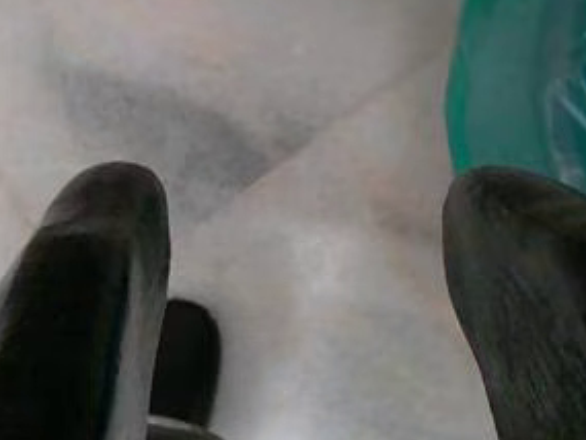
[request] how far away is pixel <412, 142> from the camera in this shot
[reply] 655 mm.
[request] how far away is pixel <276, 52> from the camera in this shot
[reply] 651 mm.
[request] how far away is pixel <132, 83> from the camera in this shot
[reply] 646 mm.
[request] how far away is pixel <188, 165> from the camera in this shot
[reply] 648 mm.
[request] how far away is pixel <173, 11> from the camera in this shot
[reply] 648 mm.
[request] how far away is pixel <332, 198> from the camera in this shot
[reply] 652 mm.
